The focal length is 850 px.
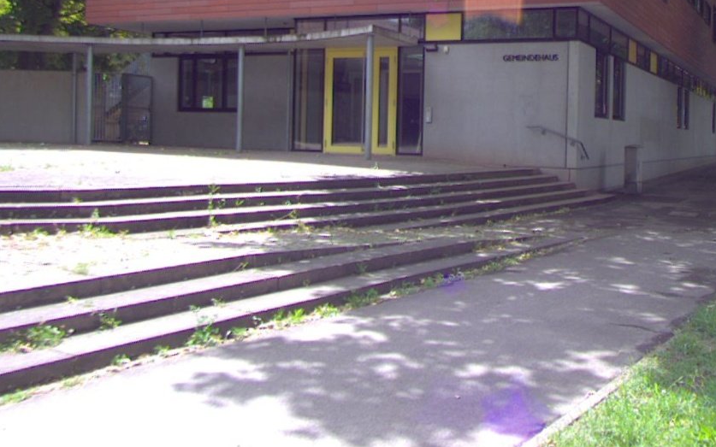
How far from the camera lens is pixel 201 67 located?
1063 inches

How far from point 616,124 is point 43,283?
17580 millimetres

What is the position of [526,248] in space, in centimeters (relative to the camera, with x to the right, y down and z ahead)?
(192, 27, 958)

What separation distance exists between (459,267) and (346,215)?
2.46 metres

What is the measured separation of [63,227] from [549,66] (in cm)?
1236

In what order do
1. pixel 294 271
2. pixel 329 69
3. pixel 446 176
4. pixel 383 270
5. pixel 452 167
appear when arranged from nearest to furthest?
pixel 294 271 < pixel 383 270 < pixel 446 176 < pixel 452 167 < pixel 329 69

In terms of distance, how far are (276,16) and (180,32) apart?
18.3ft

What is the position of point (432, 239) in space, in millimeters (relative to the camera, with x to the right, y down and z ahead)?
(813, 169, 9111)

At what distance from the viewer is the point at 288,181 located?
11.3 m

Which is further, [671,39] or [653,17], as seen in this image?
[671,39]

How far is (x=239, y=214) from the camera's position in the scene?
31.2 ft

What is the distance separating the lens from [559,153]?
17.9m

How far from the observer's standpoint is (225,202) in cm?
984

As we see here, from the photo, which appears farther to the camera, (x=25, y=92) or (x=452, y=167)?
(x=25, y=92)

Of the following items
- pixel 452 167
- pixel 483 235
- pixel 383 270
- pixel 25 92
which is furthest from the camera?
pixel 25 92

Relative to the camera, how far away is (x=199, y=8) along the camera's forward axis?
21.6m

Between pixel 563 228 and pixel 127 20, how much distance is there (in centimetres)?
1544

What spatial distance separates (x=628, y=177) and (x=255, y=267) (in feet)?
46.9

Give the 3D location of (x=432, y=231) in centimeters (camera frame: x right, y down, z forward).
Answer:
(92, 9, 1043)

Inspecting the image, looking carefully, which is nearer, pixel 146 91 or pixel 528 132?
pixel 528 132

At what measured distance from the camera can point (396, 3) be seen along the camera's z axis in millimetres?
18918

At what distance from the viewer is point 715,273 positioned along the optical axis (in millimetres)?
8317

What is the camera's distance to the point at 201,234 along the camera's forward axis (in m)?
8.48
